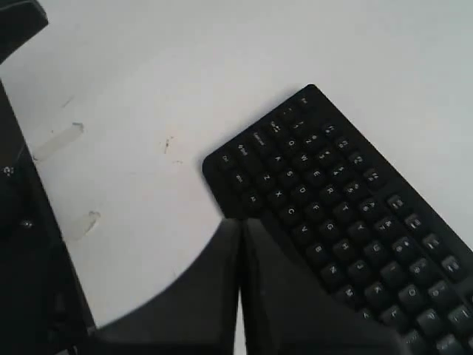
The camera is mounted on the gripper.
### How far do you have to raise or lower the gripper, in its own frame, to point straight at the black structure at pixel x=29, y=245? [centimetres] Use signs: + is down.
13.4

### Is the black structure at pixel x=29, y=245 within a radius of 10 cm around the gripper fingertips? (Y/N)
N

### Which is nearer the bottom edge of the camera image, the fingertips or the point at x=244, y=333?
the point at x=244, y=333

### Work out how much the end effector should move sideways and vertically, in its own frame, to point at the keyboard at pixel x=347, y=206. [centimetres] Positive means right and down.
9.2, 6.6

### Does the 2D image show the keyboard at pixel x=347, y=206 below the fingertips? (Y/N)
N

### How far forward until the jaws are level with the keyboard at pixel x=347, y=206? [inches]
6.6

